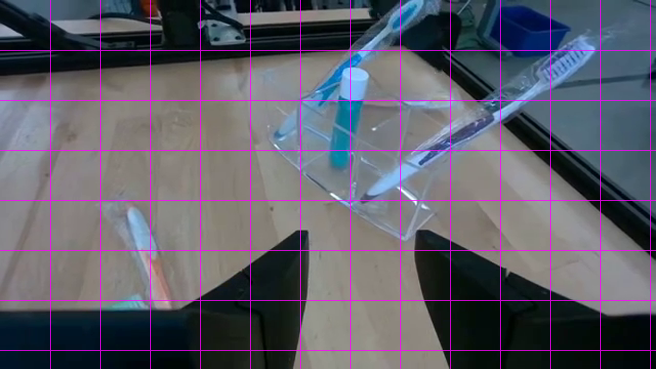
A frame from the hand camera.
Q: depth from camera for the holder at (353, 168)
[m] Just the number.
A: 0.313
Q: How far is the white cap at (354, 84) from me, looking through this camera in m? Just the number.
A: 0.273
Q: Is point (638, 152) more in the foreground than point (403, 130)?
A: nope
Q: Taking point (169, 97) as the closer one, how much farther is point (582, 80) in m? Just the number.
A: 2.035
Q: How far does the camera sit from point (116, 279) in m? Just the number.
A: 0.236
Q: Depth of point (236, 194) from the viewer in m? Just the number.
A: 0.300
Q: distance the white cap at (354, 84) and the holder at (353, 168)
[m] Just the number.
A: 0.078
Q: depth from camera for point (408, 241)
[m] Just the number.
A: 0.276
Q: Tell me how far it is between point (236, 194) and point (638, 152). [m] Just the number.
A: 2.378
